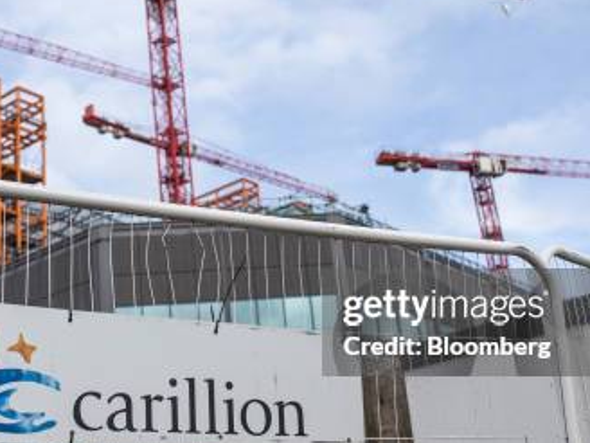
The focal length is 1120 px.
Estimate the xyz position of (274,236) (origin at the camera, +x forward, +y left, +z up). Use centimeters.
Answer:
(519, 10, -7)

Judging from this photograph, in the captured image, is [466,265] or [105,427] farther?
[466,265]

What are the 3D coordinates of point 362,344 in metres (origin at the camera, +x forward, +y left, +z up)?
(5.19, -0.31, -0.57)

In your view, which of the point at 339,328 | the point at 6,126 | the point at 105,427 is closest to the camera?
the point at 105,427

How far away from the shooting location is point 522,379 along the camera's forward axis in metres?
5.67

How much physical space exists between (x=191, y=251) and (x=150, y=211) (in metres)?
0.81

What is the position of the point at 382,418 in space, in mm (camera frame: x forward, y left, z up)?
(5030, -387, -878)

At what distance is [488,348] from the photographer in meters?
5.71

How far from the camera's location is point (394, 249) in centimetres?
554

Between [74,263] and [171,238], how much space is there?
2.04ft

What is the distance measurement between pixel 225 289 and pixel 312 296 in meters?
0.53

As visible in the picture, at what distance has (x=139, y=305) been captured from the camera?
500 cm

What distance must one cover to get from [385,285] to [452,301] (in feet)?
1.51

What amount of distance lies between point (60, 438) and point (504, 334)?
254cm

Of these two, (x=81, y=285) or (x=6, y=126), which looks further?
(x=6, y=126)

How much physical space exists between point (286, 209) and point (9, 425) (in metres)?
30.2

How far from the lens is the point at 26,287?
15.3ft

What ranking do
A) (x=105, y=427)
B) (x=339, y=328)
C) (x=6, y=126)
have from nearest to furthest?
(x=105, y=427) → (x=339, y=328) → (x=6, y=126)

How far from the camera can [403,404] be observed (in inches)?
202

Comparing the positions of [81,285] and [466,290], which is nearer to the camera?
[81,285]

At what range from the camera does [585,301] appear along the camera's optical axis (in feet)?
20.0

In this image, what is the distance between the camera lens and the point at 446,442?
5.27 m

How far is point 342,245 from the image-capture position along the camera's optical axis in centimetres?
533
